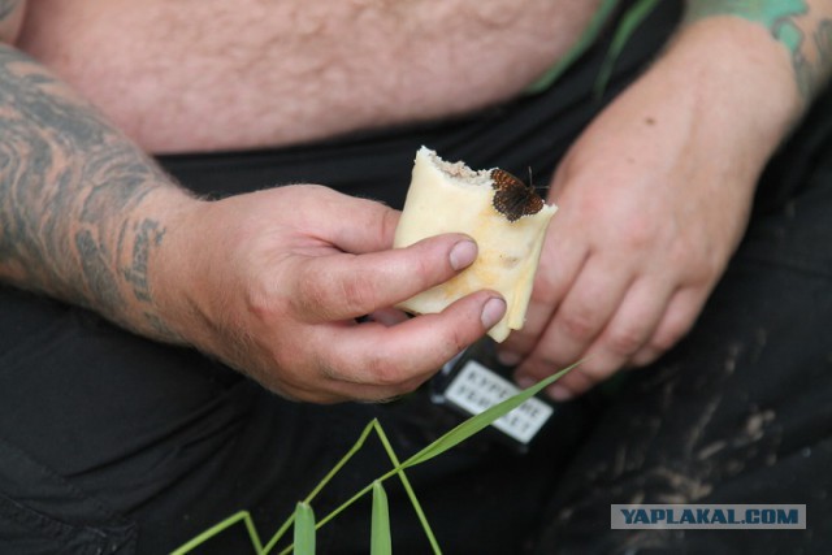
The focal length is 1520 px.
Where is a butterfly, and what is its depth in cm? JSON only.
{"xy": [514, 196], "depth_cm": 70.9}
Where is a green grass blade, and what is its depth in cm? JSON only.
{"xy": [481, 421], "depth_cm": 68.2}
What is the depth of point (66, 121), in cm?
89.2
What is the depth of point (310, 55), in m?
0.958
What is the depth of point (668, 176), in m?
0.889
